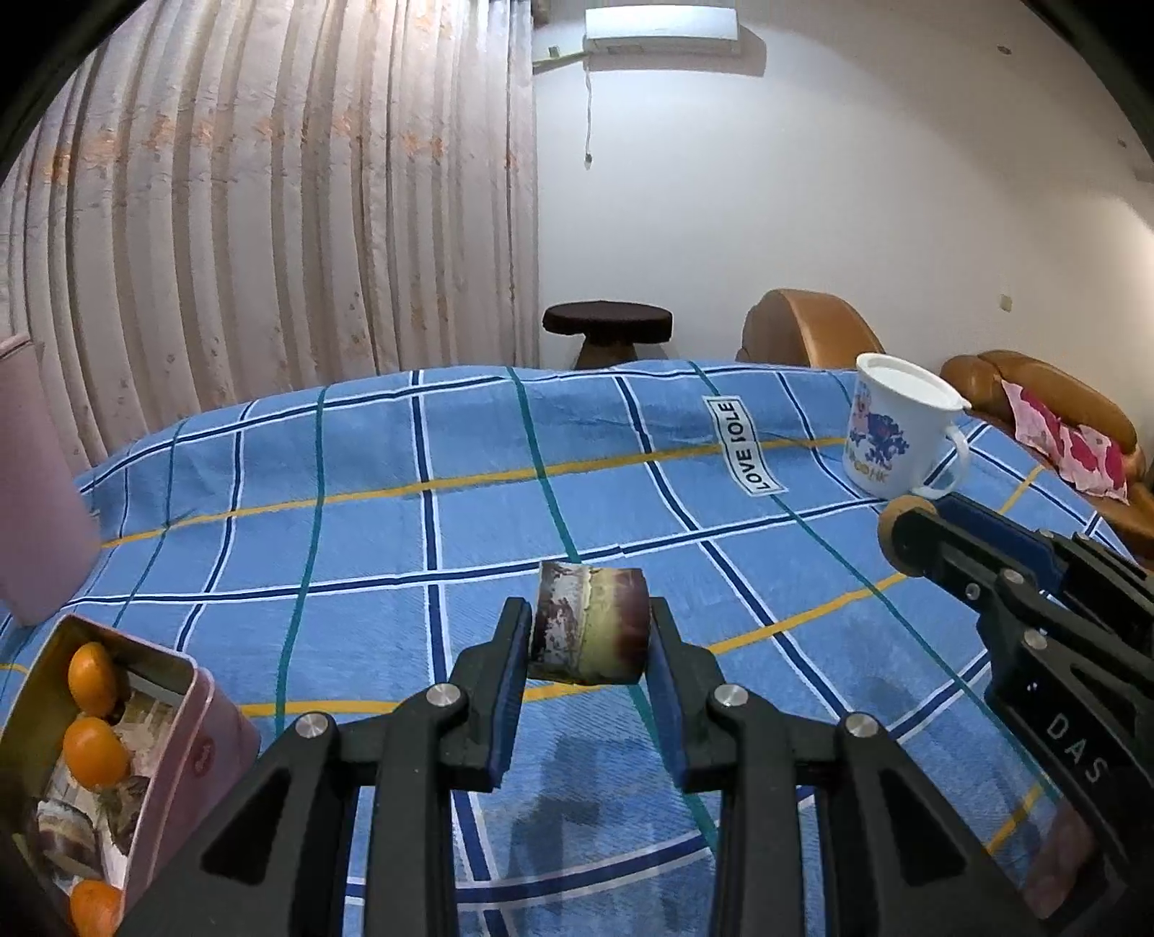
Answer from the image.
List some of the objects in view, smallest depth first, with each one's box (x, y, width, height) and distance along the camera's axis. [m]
- white floral mug: [842, 353, 127, 146]; 0.255 m
- brown leather chair: [736, 289, 148, 79]; 1.092 m
- dark brown stool: [542, 301, 131, 69]; 1.902 m

